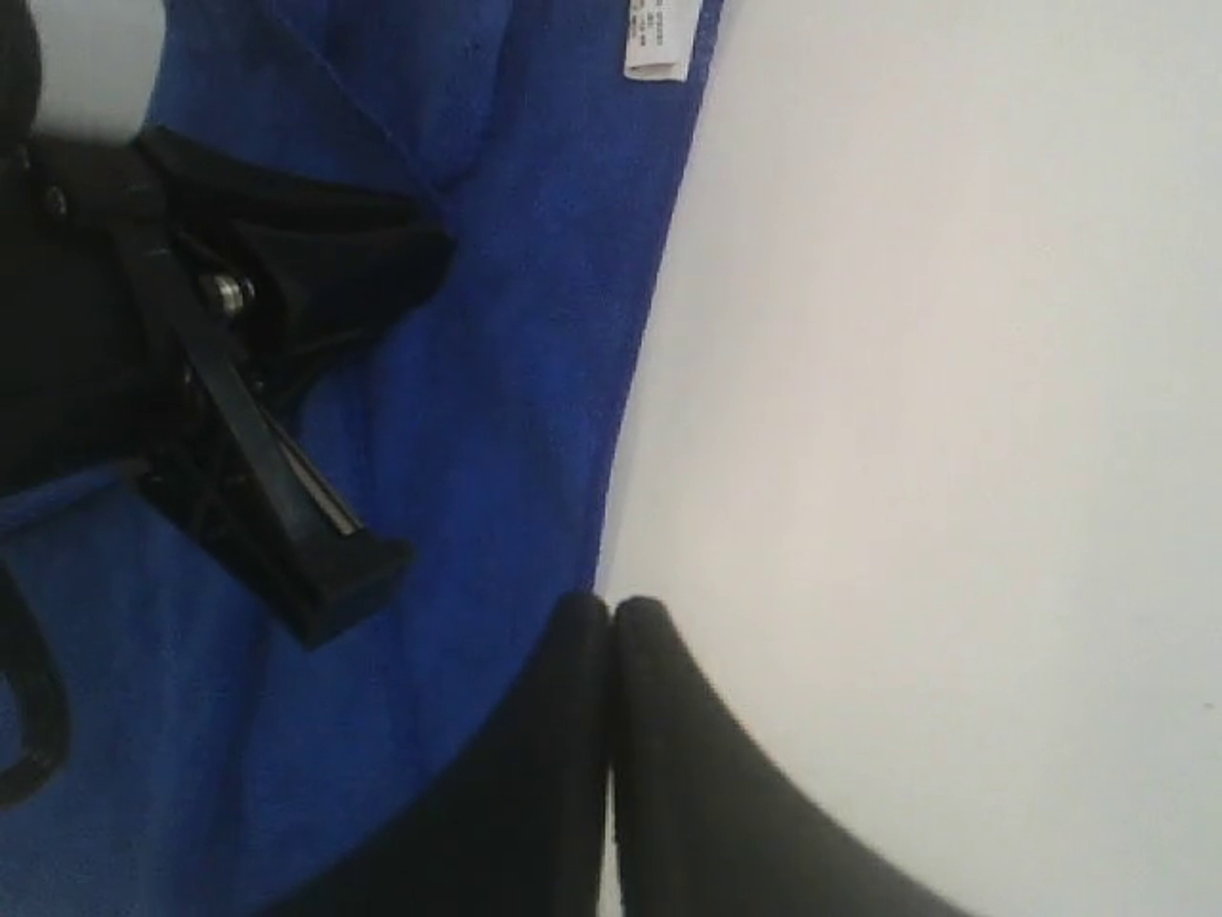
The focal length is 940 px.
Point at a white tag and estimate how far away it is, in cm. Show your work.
Pixel: (655, 52)
Edge pixels: (629, 37), (694, 42)
Span in pixels = √((694 − 629)² + (42 − 37)²) = 65 px
Physical span ≈ 1.8 cm
Depth = focal length × physical span ÷ span in pixels = 940 × 1.8 ÷ 65 = 26.0 cm
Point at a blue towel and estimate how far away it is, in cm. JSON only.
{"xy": [239, 759], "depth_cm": 25.3}
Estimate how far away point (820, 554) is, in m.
0.22
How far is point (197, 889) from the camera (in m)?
0.25
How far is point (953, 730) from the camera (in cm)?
20.8
